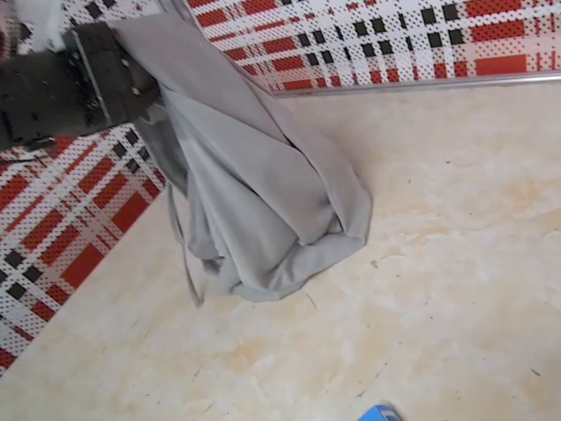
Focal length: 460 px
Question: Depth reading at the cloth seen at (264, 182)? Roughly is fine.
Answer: Depth: 43 centimeters.

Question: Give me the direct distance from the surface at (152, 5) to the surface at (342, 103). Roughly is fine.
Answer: Best guess: 38 centimeters.

